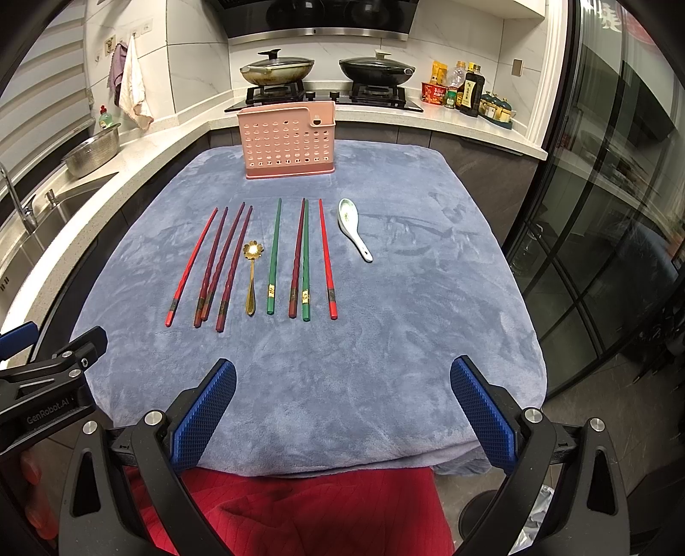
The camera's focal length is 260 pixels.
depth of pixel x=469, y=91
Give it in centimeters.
83.9 centimeters
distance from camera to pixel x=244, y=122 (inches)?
15.7 inches
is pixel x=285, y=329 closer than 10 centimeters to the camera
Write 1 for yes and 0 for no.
0
